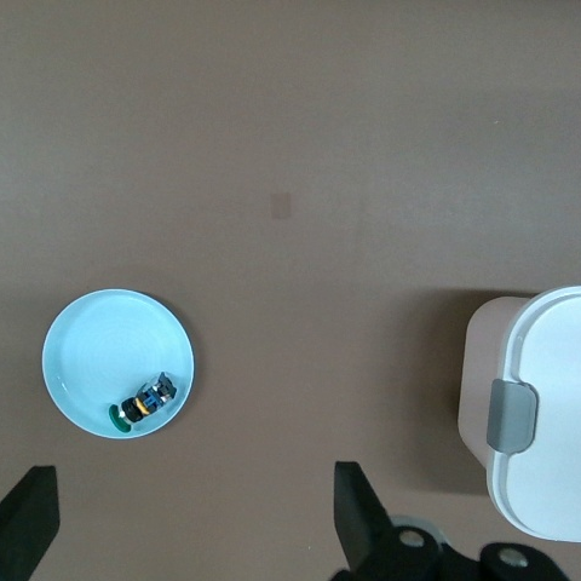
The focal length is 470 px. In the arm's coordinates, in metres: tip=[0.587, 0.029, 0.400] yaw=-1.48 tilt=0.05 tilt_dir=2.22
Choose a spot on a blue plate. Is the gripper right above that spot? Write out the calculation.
Blue plate: at (116, 338)
Going straight down, the gripper lands at: (236, 307)
Offset right in the image ≈ -0.147 m
Offset up in the image ≈ -0.036 m
Image right, in the arm's axes = (cos(yaw), sin(yaw)) = (cos(-1.48), sin(-1.48)) = (0.091, -0.996)
Image up, in the arm's axes = (-sin(yaw), cos(yaw)) = (0.996, 0.091)
Move = offset right × image right + offset up × image up = -0.147 × (0.091, -0.996) + (-0.036) × (0.996, 0.091) = (-0.049, 0.143) m
Target = tip + move = (0.587, 0.029) + (-0.049, 0.143) = (0.538, 0.172) m
Distance to move = √((-0.049)² + 0.143²) = 0.151 m
Lined up (within 0.02 m)? 0.151 ≥ 0.02, so no
